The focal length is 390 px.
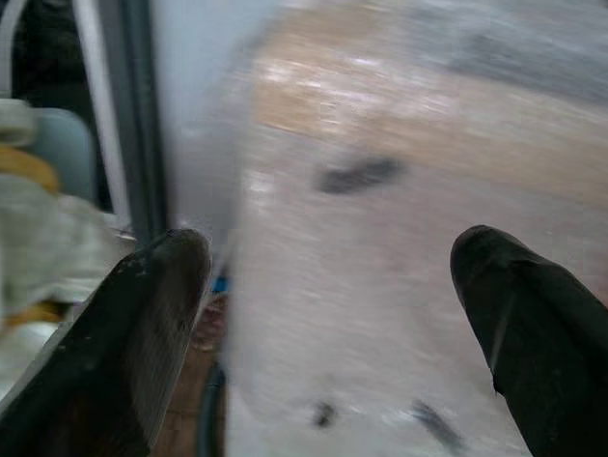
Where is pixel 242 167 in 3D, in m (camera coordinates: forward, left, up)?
(0.302, 0.046, 0.047)

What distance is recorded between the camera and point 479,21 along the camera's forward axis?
0.761 feet

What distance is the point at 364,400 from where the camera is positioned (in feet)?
1.222

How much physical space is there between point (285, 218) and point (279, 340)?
5.29 inches

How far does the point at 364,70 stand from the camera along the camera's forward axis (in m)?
0.232

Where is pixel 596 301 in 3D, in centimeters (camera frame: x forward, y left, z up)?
(6.5, -4.9, -1.2)

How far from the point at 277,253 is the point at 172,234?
22.6 cm

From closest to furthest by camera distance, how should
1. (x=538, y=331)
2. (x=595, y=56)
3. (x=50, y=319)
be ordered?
(x=538, y=331) < (x=595, y=56) < (x=50, y=319)

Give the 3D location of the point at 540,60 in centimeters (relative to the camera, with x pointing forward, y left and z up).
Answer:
(22.4, -13.7, 9.7)

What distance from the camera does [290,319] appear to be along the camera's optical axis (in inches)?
13.74

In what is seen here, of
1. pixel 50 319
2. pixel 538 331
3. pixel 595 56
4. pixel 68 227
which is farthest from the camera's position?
pixel 68 227

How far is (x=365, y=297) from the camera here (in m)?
0.312

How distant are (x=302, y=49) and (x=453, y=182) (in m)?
0.125

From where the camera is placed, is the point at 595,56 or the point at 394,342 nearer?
the point at 595,56

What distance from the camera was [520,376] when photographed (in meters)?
0.072

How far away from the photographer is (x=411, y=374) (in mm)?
339

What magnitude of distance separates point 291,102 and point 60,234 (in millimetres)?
240

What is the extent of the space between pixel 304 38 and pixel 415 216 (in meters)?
0.135

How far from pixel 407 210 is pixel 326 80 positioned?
0.100m

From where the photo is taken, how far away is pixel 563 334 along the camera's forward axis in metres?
0.061

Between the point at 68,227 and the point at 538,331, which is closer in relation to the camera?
the point at 538,331

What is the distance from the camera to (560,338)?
6.2 centimetres

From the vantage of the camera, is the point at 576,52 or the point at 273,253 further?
the point at 273,253
